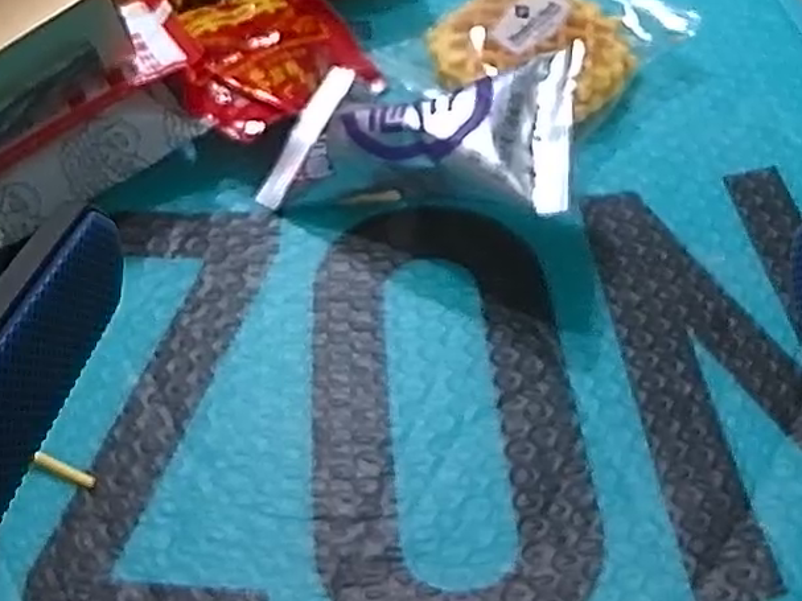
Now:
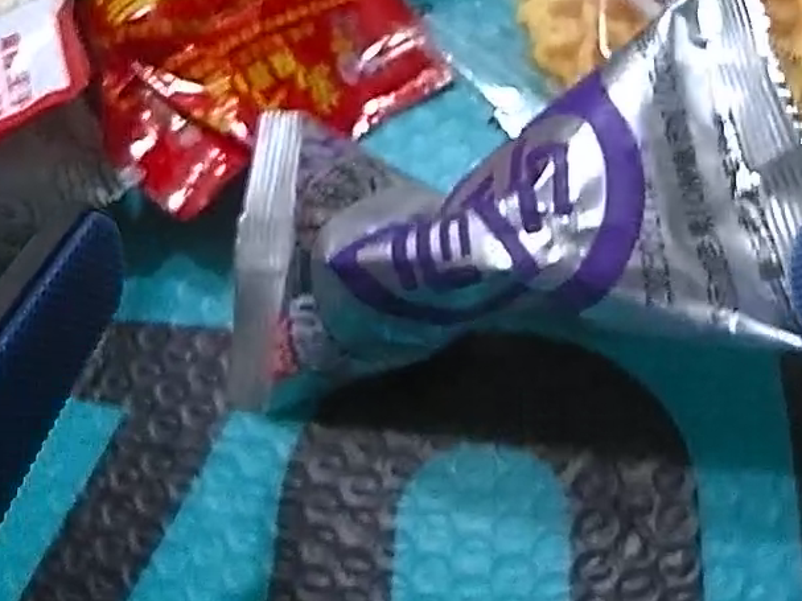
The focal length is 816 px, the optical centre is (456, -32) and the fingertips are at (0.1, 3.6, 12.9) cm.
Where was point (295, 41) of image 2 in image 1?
[297, 57]
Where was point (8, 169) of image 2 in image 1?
[136, 111]
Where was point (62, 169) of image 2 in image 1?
[169, 116]
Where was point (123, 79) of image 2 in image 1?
[197, 68]
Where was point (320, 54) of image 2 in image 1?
[310, 66]
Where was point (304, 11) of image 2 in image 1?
[301, 41]
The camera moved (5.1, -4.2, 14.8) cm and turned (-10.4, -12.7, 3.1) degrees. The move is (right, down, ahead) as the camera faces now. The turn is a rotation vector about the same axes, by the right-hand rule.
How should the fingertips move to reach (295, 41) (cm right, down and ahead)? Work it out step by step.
In image 1: (297, 57)
Lens distortion: small
With the camera's turn undone = (297, 57) rotated by (10.4, 12.7, -3.1) degrees = (481, -89)
Parallax in x = 481 - 295 = 186 px
Pixels from centre = 481 - 456 = 25 px
Depth = (focal length · move right - pixels from centre · move ahead) / parallax = (816 · 5.1 - 25 · 14.8) / 186 = (4161.6 - 370) / 186 = 3791.6 / 186 = 20.4 cm
Right of the camera = (x - centre x) · depth / focal length = (295 - 456) · 20.4 / 816 = -4.0 cm
Down from the camera = (y - centre y) · depth / focal length = (41 - (-32)) · 20.4 / 816 = 1.8 cm
Offset = (right, down, depth) - fingertips = (-4.0, 1.8, 20.4) - (0.1, 3.6, 12.9) = (-4.1, -1.8, 7.5) cm
Is that point where the fingertips would close? no
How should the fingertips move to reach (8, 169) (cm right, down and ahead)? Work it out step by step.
In image 1: (136, 111)
Lens distortion: too large to triangulate
Depth by eye ≈ 16.3 cm
Right of the camera ≈ -10.3 cm
Down from the camera ≈ 4.6 cm
Offset = (right, down, depth) - fingertips = (-10.3, 4.6, 16.3) - (0.1, 3.6, 12.9) = (-10.4, 1.0, 3.4) cm
Is that point where the fingertips would close? no
